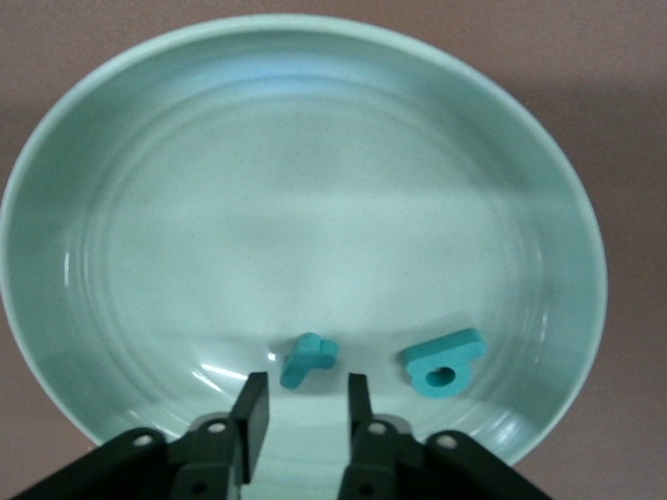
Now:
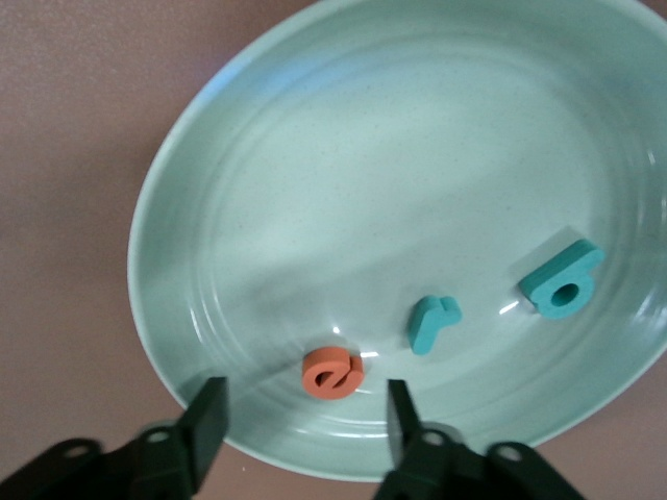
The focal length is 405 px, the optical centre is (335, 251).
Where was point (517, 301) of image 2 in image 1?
[394, 368]
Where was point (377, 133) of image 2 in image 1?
[296, 160]
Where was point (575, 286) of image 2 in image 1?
[452, 372]
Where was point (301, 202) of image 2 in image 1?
[208, 200]
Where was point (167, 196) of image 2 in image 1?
[71, 147]
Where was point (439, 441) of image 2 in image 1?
on the gripper
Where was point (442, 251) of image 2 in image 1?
[334, 294]
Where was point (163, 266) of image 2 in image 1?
[51, 213]
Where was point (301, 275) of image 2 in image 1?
[192, 270]
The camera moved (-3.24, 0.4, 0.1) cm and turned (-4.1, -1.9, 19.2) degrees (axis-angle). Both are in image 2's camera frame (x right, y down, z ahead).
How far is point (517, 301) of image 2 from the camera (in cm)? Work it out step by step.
Same point in image 1: (394, 368)
Lens distortion: small
Corrected for the turn = (394, 368) rotated by (4.1, 1.9, -19.2) degrees = (437, 311)
Parallax in x = 437 - 517 = -80 px
Pixels from centre = 437 - 335 = 102 px
Depth = (focal length * move right - pixels from centre * move ahead) / parallax = (405 * (-3.24) - 102 * 0.1) / (-80) = (-1312.2 - 10.2) / (-80) = -1322.4 / (-80) = 16.5 cm
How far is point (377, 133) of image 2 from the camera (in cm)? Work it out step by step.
Same point in image 1: (296, 160)
Lens distortion: small
Corrected for the turn = (296, 160) rotated by (4.1, 1.9, -19.2) degrees = (276, 146)
Parallax in x = 276 - 377 = -101 px
Pixels from centre = 276 - 335 = -59 px
Depth = (focal length * move right - pixels from centre * move ahead) / parallax = (405 * (-3.24) - (-59) * 0.1) / (-101) = (-1312.2 - (-5.9)) / (-101) = -1306.3 / (-101) = 12.9 cm
